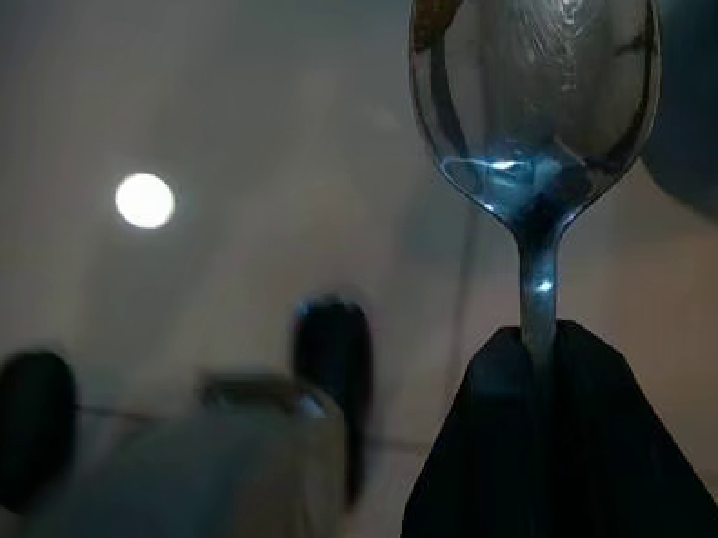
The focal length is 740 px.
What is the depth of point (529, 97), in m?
0.116
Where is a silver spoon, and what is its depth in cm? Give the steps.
Position in the image: (537, 28)
Edges: (413, 104), (655, 104)
Span in the image = 655 − 413 = 242 px
True span ≈ 4.0 cm
Distance from the camera = focal length × true span ÷ span in the image = 740 × 4.0 ÷ 242 = 12.2 cm
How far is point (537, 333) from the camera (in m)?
0.105
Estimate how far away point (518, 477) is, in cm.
7.5
